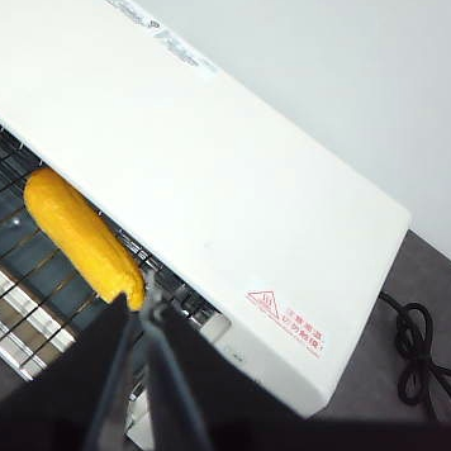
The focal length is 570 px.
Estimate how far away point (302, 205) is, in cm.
39.9
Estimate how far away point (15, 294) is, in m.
0.467
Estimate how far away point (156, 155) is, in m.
0.375
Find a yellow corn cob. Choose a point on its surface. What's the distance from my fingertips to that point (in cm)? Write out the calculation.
Where the fingertips would meet: pixel (142, 307), depth ≈ 13.4 cm
Yellow corn cob: pixel (58, 208), depth ≈ 40.1 cm
Ahead = object depth - fingertip depth = 40.1 - 13.4 = 26.7 cm
Right of the fingertips ≈ -5.9 cm
Down from the fingertips ≈ -1.8 cm
Straight-line distance = √(ahead² + right² + down²) = √(26.7² + (-5.9)² + (-1.8)²) = 27.4 cm
